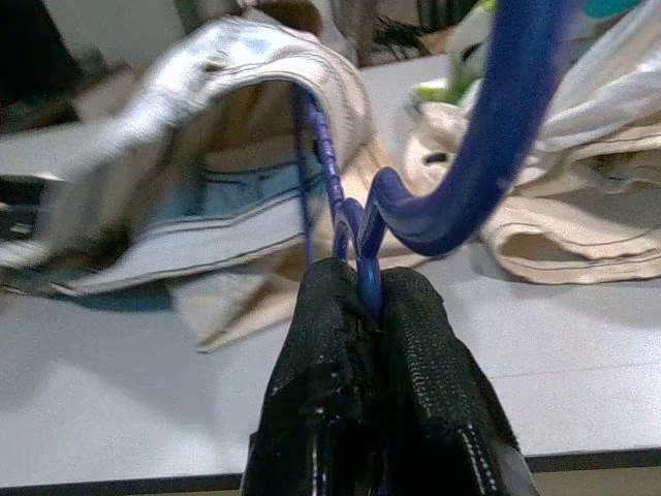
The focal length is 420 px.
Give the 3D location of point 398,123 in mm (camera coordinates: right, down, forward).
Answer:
(82, -148, 502)

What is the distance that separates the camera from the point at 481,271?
0.28 meters

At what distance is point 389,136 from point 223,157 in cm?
25.8

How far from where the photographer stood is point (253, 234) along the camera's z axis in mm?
239

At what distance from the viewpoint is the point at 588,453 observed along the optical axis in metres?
0.18

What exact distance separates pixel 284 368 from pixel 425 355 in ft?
0.07

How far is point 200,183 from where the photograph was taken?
0.876 feet

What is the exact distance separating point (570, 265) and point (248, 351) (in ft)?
0.68

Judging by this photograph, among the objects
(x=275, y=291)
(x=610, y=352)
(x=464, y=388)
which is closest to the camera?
(x=464, y=388)

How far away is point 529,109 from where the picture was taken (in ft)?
0.18

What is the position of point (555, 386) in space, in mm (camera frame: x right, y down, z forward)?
(112, 69, 207)

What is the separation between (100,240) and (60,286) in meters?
0.05

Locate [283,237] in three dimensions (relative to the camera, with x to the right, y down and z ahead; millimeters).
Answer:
(-26, -5, 233)

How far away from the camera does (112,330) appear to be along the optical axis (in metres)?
0.30

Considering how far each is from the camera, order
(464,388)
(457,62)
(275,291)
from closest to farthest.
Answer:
(464,388) → (275,291) → (457,62)

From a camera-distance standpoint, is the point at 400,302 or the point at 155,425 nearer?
the point at 400,302

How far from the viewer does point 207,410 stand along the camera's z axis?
0.774 ft

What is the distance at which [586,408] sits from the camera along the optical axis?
197 mm

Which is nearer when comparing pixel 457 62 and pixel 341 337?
pixel 341 337

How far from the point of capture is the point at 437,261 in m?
0.29

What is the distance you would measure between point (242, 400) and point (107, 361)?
10.9 cm

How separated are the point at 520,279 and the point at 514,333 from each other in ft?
0.14

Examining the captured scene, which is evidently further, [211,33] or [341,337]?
[211,33]
